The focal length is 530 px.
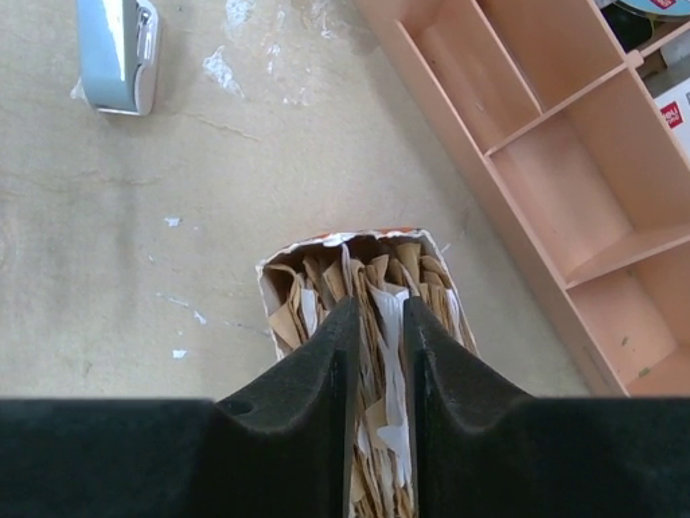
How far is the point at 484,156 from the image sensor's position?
0.860ft

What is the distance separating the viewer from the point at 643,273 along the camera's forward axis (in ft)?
0.971

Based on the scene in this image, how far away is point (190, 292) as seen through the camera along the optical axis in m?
0.295

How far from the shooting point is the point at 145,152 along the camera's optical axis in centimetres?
29.5

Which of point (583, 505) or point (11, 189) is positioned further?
point (11, 189)

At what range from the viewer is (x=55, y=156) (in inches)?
11.54

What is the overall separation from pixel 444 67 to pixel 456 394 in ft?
0.827

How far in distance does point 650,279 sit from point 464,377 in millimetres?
260

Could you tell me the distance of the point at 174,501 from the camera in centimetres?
3.2

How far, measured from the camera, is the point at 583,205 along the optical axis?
28.0 centimetres

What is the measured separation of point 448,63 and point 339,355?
0.238m

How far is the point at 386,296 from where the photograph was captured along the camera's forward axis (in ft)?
0.513

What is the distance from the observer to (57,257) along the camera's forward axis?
0.292 m

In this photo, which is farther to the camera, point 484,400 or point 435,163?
point 435,163

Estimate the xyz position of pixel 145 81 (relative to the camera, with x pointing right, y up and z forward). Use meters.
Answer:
(-0.103, 0.093, 0.281)

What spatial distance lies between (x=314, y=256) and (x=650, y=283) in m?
0.228

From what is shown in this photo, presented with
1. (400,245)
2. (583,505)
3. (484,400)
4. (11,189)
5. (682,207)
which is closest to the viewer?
(583,505)

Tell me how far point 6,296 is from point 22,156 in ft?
0.245

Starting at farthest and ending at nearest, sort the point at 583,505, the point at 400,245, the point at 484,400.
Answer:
1. the point at 400,245
2. the point at 484,400
3. the point at 583,505

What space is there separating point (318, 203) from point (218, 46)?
0.104m

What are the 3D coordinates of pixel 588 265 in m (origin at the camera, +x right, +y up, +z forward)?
(0.128, -0.004, 0.268)

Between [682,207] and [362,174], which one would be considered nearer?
[682,207]

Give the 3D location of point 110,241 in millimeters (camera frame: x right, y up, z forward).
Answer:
(-125, 10, 293)
